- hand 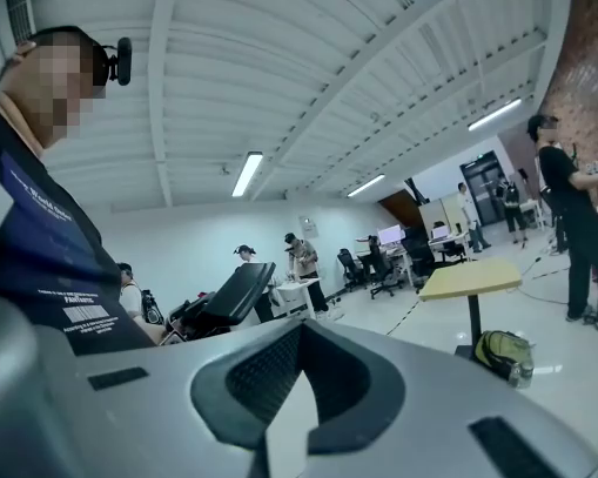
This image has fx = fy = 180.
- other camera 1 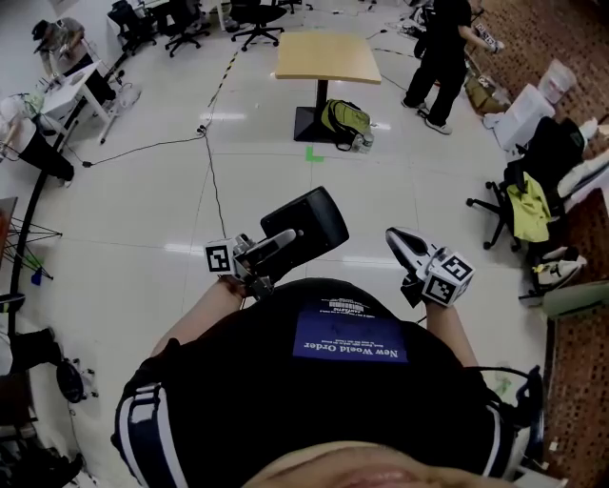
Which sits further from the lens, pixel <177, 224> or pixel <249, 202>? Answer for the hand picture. pixel <249, 202>
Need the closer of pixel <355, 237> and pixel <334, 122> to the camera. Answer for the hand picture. pixel <334, 122>
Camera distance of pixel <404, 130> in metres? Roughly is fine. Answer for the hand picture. approximately 2.6m
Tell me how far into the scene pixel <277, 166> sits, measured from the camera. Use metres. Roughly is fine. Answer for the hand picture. approximately 2.6m
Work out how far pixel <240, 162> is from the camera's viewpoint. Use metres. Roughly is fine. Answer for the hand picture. approximately 2.6m
